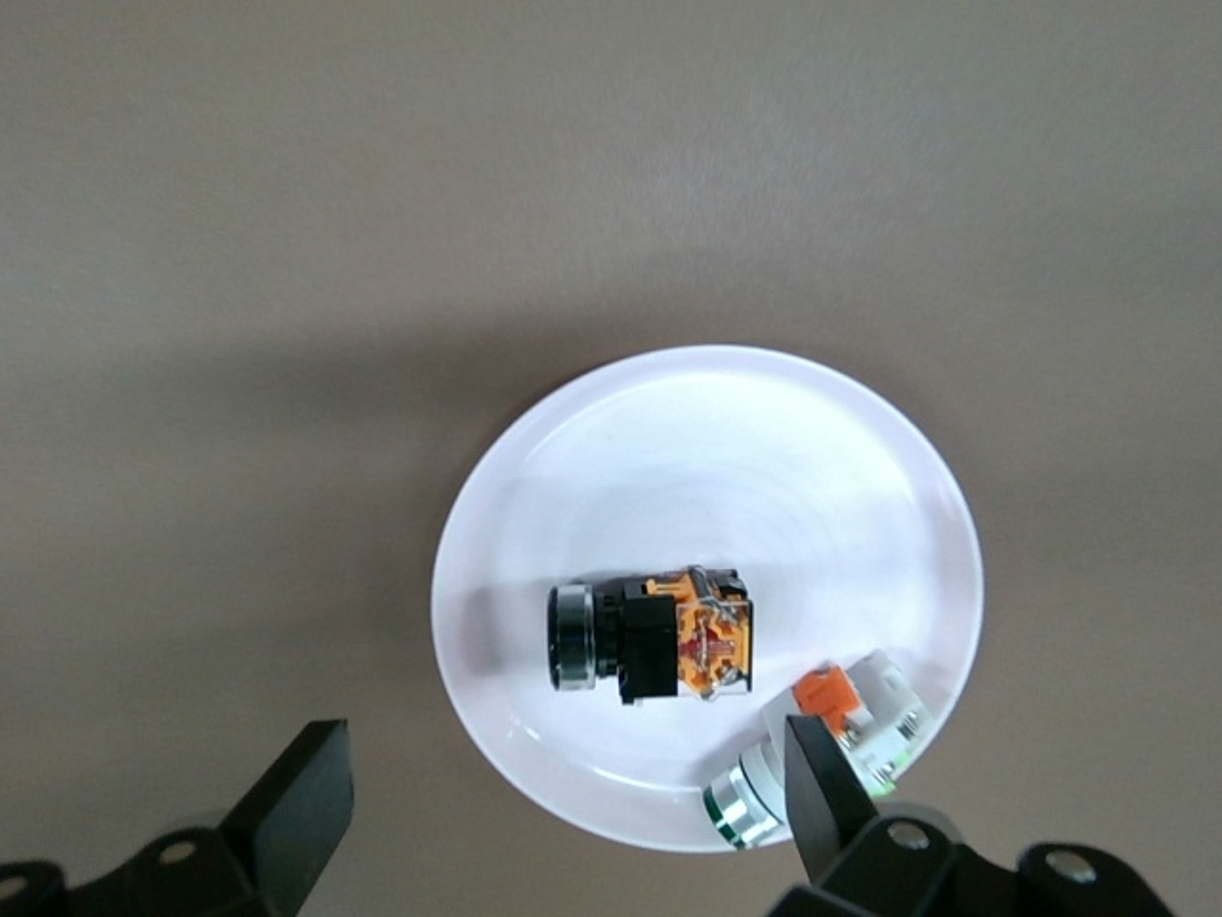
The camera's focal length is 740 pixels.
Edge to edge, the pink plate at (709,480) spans 18.7cm.
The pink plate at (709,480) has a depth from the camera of 25.5cm.
